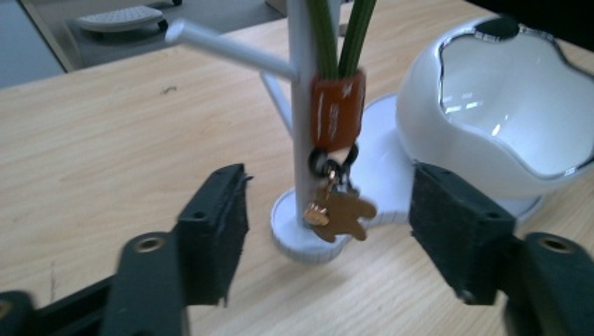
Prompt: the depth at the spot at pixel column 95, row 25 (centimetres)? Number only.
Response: 163.2

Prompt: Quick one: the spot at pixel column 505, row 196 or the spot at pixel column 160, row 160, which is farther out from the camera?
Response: spot at pixel column 160, row 160

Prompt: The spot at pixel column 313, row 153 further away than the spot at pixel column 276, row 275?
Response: no

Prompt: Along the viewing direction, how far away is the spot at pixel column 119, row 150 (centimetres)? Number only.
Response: 28.6

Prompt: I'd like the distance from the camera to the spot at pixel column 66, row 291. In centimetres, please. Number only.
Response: 20.0

